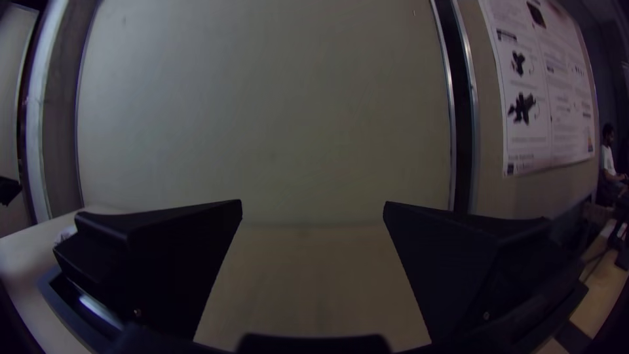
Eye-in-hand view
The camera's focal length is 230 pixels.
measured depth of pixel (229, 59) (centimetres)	56.5
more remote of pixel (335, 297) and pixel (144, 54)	pixel (144, 54)
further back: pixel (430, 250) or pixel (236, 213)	pixel (236, 213)
